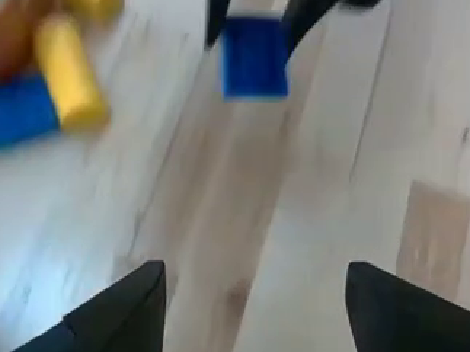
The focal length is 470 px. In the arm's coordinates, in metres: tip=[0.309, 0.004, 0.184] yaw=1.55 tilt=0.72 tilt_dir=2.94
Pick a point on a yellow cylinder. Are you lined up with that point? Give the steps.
Yellow cylinder: pixel (67, 75)
Going straight down, the gripper lands at: (185, 345)
Gap right in the image ≈ -0.076 m
Gap up in the image ≈ 0.149 m
Image right, in the arm's axes = (cos(yaw), sin(yaw)) = (cos(1.55), sin(1.55)) = (0.021, 1.000)
Image up, in the arm's axes = (-sin(yaw), cos(yaw)) = (-1.000, 0.021)
Move = gap right * image right + gap up * image up = -0.076 * (0.021, 1.000) + 0.149 * (-1.000, 0.021) = (-0.151, -0.073) m
Target = tip + move = (0.309, 0.004) + (-0.151, -0.073) = (0.158, -0.069) m
Length of the move = sqrt((-0.151)^2 + (-0.073)^2) = 0.168 m
Lined up (within 0.02 m)? 0.168 >= 0.02, so no
